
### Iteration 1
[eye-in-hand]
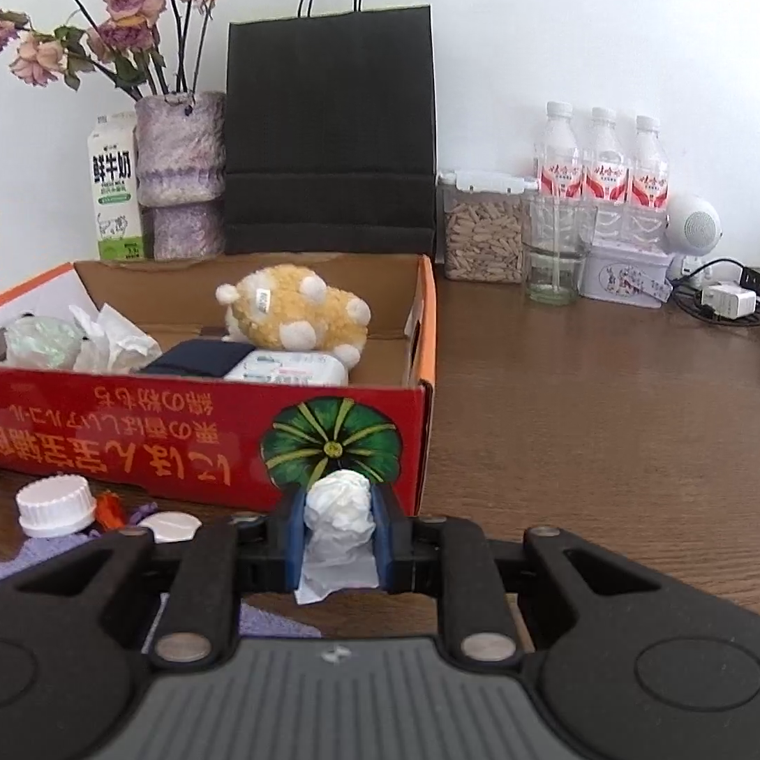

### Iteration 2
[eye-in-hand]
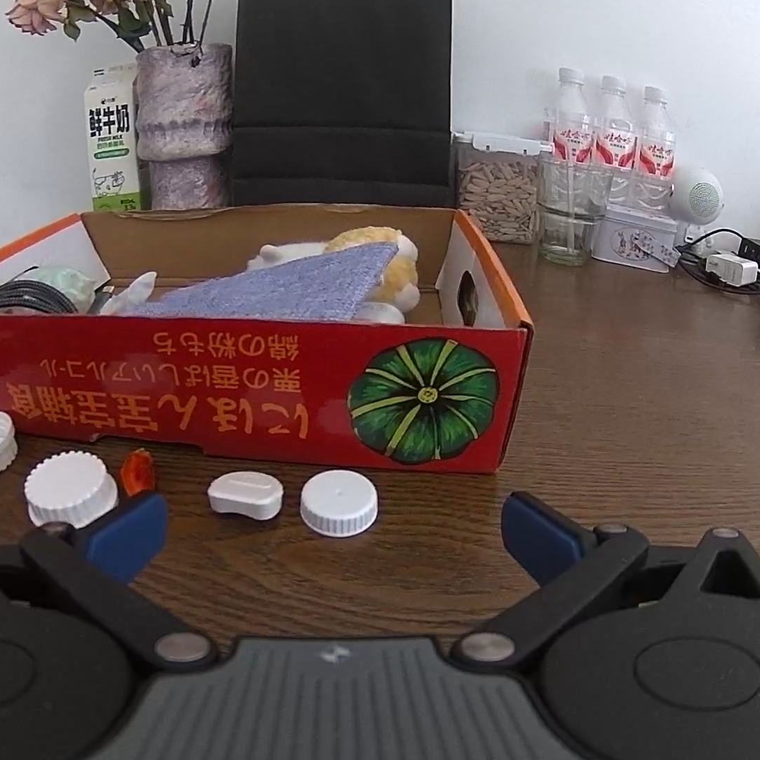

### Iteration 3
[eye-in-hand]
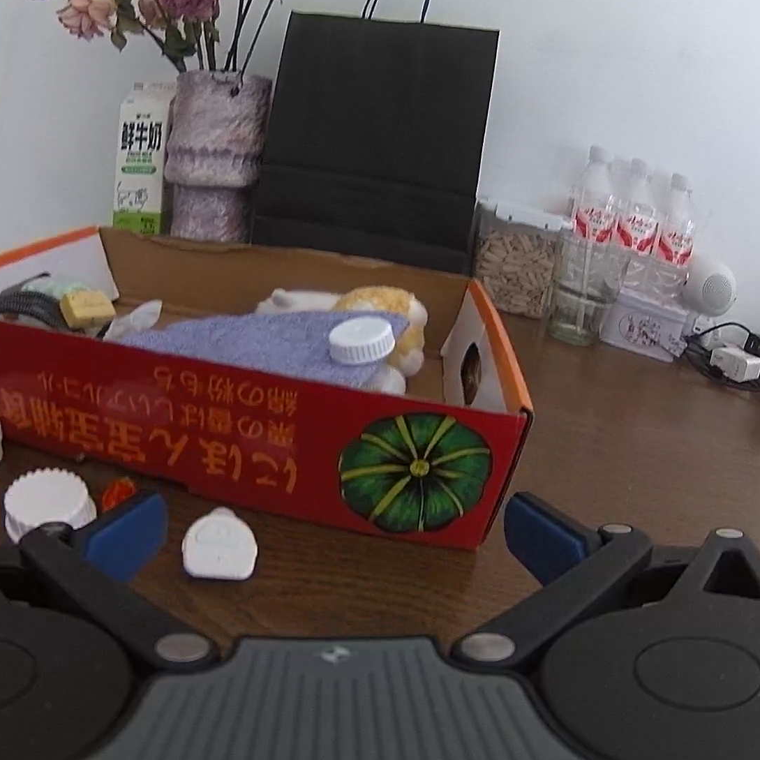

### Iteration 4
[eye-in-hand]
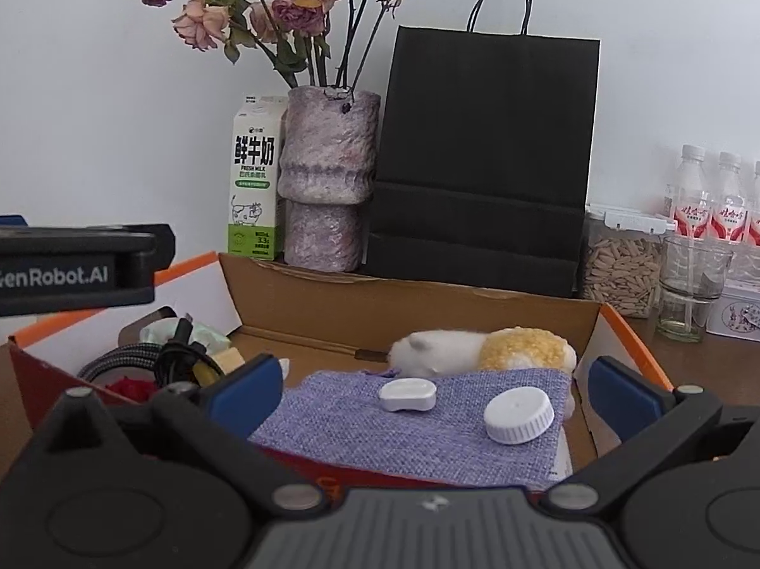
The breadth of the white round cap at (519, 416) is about 30 millimeters.
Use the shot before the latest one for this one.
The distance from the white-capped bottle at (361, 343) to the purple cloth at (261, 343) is 56 millimeters.
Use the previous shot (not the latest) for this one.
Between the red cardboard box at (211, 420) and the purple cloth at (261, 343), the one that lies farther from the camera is the purple cloth.
